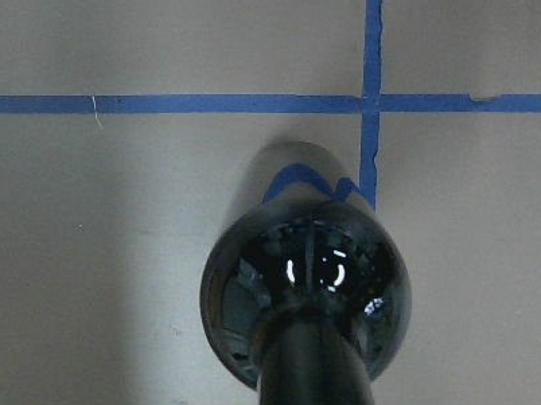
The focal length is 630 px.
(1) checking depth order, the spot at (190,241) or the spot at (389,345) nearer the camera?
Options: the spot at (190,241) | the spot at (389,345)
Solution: the spot at (389,345)
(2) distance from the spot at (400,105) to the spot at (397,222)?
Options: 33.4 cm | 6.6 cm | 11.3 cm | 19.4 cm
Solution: 6.6 cm
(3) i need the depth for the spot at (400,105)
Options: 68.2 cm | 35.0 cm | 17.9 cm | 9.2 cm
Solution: 35.0 cm
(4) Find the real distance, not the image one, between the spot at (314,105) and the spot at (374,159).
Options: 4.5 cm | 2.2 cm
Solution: 4.5 cm
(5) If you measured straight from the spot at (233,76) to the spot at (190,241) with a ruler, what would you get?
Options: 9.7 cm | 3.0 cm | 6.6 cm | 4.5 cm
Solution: 9.7 cm
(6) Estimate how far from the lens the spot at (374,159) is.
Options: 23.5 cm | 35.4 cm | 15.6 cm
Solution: 35.4 cm
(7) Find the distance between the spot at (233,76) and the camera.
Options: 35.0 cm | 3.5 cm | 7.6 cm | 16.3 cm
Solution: 35.0 cm
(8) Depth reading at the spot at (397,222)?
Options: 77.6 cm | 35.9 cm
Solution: 35.9 cm
